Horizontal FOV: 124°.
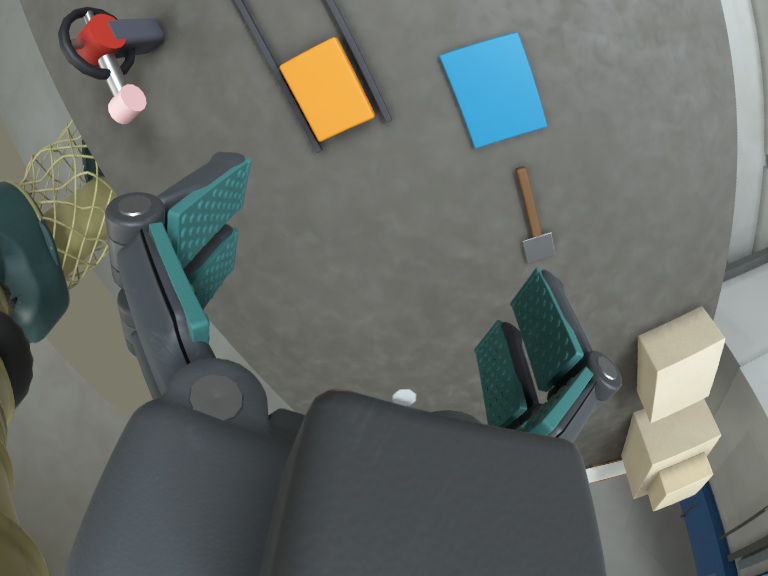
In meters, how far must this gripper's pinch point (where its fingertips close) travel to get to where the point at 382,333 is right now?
0.614

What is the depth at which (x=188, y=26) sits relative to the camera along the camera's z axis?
0.389 metres

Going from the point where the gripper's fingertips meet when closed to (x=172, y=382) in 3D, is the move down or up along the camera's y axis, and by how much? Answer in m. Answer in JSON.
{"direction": "down", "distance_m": 0.022}

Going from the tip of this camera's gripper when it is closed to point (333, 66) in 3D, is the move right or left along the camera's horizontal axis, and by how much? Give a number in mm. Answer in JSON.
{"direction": "left", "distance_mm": 66}

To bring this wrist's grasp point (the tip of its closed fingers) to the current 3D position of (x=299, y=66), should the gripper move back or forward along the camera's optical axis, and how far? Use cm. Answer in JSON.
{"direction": "forward", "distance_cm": 27.5}

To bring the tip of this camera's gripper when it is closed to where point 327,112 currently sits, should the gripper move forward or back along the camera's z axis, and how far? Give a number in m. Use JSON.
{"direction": "forward", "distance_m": 0.315}

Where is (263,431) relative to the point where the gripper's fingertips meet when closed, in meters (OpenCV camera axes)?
(-0.015, 0.029, -0.090)

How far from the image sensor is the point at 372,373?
82.5 centimetres

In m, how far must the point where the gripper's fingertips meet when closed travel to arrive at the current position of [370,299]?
0.553

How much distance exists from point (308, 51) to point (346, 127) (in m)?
0.123

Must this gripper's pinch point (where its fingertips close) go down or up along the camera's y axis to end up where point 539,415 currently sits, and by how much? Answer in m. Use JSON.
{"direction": "down", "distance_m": 0.039}

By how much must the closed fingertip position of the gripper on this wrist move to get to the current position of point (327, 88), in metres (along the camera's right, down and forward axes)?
(-0.075, -0.264, 0.294)

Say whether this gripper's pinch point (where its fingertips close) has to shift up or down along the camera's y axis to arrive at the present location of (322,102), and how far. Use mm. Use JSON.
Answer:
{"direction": "up", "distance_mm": 249}

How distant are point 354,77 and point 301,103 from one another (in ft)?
0.274

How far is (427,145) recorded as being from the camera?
50.0 cm

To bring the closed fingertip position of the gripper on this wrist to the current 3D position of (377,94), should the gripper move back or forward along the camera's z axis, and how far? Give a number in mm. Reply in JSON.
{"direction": "forward", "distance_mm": 312}

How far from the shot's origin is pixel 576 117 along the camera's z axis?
443 mm

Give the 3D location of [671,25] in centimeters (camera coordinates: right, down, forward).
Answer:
(44.9, -41.0, 31.4)

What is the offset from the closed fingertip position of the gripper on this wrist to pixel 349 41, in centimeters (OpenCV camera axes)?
(-4.5, -32.8, 26.7)

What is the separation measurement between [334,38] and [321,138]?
0.482 ft
